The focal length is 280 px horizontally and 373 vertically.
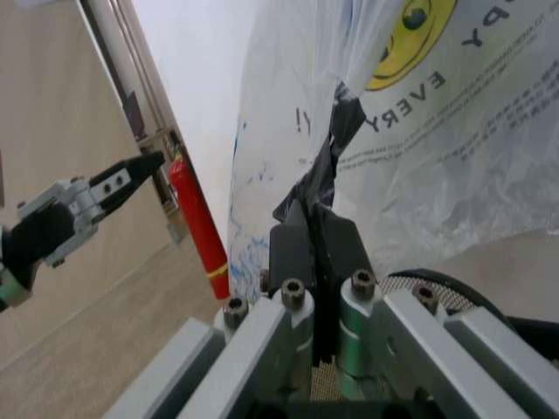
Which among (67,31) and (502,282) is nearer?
(502,282)

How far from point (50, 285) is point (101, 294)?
279mm

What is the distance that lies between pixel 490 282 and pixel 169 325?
104.4cm

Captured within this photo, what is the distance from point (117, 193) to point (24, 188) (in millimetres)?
1988

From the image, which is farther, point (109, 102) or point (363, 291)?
point (109, 102)

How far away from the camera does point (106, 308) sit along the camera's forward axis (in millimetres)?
1596

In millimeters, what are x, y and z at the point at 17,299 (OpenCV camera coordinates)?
(-203, 53, 220)

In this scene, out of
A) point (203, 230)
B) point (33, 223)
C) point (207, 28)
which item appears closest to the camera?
point (33, 223)

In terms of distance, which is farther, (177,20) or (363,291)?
(177,20)

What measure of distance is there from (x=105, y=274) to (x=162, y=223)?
0.462 metres

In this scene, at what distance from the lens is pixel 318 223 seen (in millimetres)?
117

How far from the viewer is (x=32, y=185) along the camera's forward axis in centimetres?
169.7

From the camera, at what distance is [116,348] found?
1.146 meters

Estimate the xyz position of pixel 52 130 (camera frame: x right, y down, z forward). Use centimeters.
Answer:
(-139.8, -37.1, 175.9)

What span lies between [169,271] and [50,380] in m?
0.628

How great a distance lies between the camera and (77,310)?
5.777ft

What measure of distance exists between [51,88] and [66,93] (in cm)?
8.0

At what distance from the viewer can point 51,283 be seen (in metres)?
1.683

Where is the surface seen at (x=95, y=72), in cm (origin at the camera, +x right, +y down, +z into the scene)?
(-123.1, -69.9, 191.8)

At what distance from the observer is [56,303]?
1.692 metres

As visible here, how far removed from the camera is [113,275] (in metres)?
1.908

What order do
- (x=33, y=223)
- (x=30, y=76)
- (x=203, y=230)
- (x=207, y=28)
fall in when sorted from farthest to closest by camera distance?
(x=30, y=76), (x=203, y=230), (x=207, y=28), (x=33, y=223)

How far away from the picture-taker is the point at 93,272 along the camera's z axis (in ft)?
5.991
